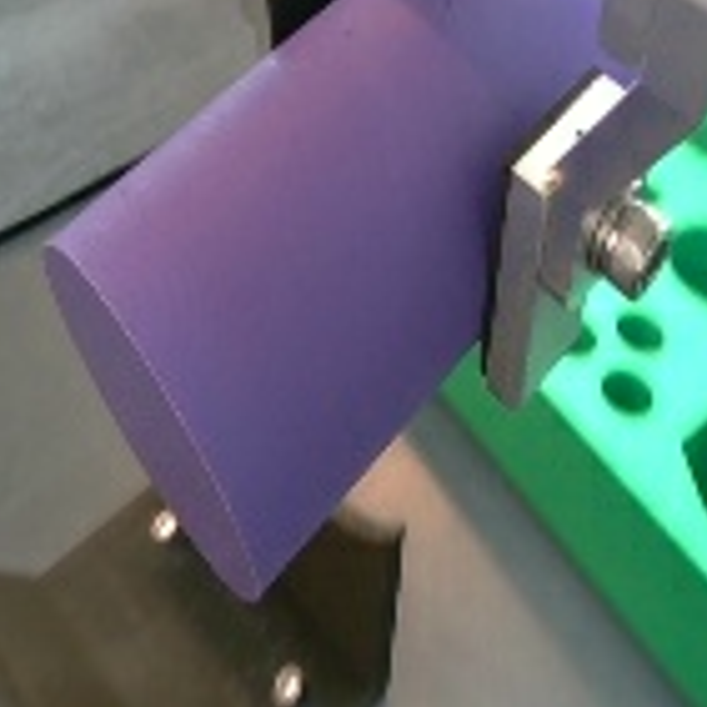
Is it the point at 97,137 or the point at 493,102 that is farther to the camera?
the point at 97,137

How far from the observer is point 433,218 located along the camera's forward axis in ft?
0.409

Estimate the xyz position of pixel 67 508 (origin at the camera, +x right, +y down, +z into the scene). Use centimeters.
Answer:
(-12.2, 5.0, 33.6)

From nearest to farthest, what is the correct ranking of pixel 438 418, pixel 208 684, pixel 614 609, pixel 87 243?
pixel 87 243 < pixel 208 684 < pixel 614 609 < pixel 438 418

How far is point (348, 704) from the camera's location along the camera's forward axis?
11.12 inches

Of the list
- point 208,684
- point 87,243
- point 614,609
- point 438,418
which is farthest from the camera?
point 438,418

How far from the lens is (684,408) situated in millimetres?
314

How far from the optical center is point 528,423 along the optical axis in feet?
1.081

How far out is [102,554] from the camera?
0.315 m

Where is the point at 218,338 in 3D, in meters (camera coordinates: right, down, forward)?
(-0.019, -0.002, 0.112)

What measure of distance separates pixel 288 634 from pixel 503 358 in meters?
0.188

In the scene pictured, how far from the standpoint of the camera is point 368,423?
12.7 centimetres

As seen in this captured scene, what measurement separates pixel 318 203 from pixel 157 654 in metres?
0.211

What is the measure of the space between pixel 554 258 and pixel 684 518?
19.8 cm

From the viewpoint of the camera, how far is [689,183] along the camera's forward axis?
16.06 inches

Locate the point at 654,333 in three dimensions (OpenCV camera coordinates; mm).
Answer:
(135, -7, 346)

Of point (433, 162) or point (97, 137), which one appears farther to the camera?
point (97, 137)

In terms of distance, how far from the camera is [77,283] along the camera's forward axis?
12.1 cm

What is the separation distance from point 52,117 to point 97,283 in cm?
37.4

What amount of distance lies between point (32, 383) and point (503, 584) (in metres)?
0.231

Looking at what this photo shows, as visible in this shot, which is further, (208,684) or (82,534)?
(82,534)

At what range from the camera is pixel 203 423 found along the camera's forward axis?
0.361 ft

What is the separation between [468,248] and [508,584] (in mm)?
216
